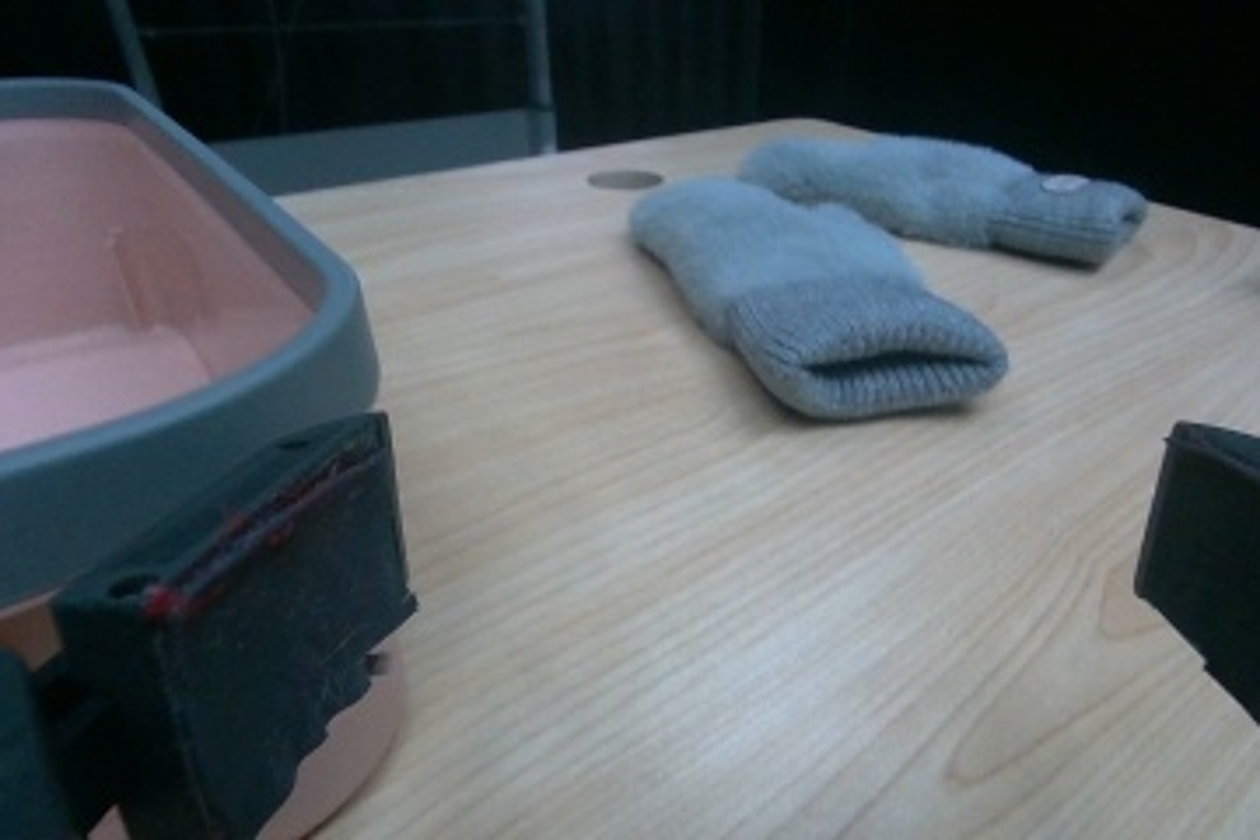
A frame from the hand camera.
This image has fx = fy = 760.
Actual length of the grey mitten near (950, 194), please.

21.0 centimeters

